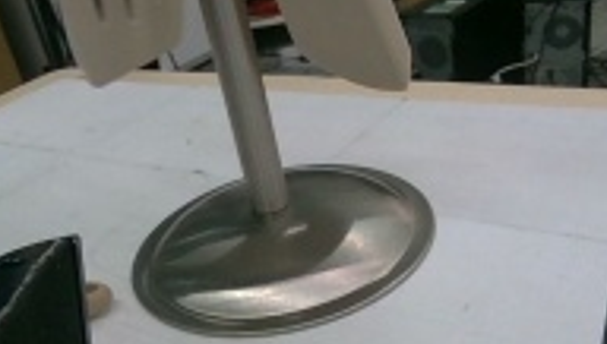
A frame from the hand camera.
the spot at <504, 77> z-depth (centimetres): 178
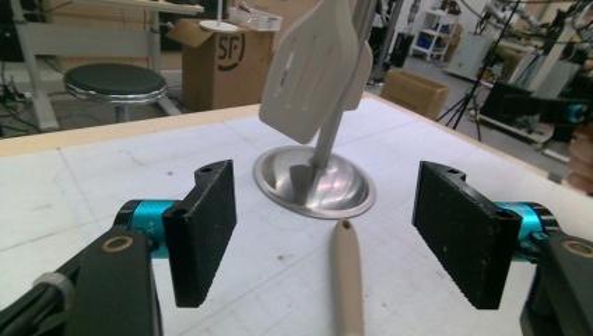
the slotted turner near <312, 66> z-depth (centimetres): 26
